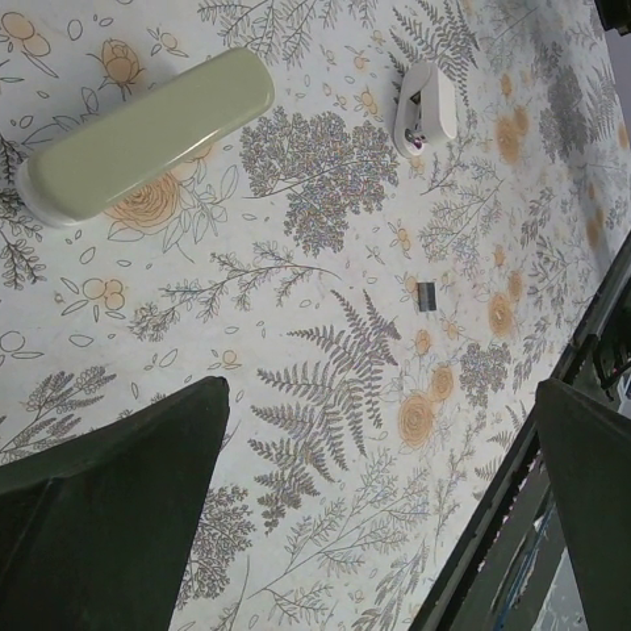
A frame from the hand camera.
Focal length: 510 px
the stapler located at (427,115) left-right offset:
30 mm right.
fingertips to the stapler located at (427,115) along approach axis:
254 mm.
